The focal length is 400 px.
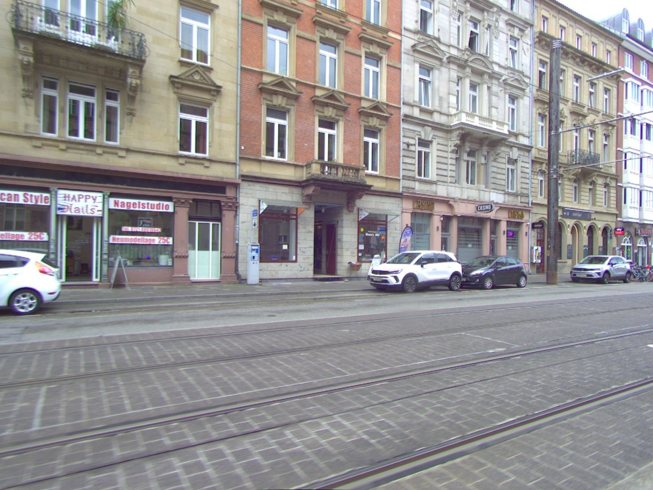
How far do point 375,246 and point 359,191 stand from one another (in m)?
3.82

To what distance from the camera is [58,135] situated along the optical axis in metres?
13.1

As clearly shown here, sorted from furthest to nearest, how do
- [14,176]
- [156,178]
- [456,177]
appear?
[456,177] > [156,178] > [14,176]

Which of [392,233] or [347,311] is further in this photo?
[392,233]

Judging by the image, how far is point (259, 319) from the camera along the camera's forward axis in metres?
8.48

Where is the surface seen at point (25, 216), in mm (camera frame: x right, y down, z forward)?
(-13309, -1225, 17093)

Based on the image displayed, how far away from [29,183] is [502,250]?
2499cm

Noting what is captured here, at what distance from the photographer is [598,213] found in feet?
108

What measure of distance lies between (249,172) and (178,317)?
9.36 m

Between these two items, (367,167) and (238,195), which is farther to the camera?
(367,167)

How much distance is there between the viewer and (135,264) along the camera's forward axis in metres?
14.5

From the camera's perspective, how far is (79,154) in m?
13.5

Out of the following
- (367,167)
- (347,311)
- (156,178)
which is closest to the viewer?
(347,311)

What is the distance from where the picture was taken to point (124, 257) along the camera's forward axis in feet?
47.6

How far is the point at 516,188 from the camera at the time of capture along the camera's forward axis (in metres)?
27.1

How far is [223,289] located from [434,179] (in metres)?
14.0

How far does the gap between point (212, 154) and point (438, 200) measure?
42.6 feet

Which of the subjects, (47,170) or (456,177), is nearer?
(47,170)

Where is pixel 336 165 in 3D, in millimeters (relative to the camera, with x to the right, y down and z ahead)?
(443, -3459, 18199)

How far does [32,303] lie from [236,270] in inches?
318

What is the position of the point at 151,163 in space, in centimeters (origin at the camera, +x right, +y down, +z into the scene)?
(-657, -294, 1476)

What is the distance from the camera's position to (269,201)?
16.8 m

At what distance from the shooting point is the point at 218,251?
16.4 m
